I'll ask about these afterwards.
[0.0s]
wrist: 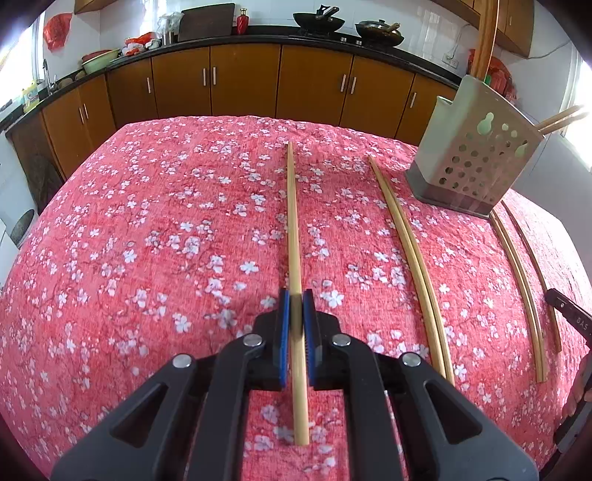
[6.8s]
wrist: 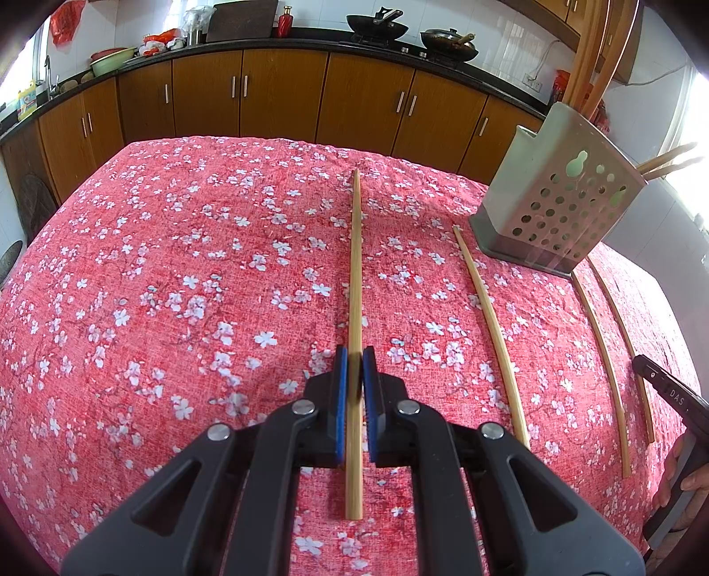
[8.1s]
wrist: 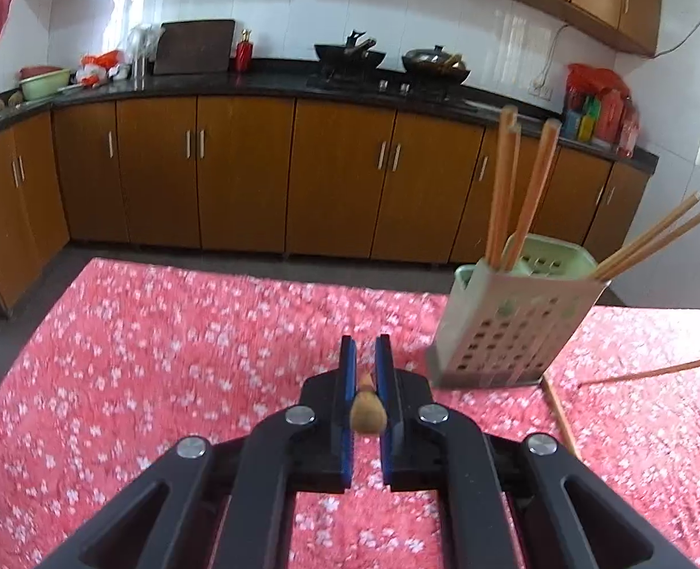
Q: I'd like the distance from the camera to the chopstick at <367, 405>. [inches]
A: 3.2 in
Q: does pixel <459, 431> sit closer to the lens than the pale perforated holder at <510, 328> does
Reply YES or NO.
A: YES
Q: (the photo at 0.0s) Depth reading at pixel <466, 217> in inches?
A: 8.4 in
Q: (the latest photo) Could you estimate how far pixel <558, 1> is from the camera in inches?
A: 42.4 in
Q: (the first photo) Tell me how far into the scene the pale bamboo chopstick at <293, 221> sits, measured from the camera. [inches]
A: 6.5 in
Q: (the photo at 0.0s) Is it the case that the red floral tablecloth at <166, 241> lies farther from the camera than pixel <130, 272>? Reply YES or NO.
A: YES
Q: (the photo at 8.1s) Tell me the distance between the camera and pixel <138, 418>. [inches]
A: 9.6 in
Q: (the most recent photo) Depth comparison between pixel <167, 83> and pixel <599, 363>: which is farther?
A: pixel <167, 83>
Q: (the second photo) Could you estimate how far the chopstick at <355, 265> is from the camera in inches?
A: 6.6 in
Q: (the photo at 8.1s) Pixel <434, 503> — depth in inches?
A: 8.9 in
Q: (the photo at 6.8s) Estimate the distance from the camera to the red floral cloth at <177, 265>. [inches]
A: 5.7 in
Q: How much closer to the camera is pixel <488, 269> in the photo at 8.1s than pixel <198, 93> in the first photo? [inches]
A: 30.6 in
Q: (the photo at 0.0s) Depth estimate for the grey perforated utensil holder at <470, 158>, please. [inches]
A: 6.4 in
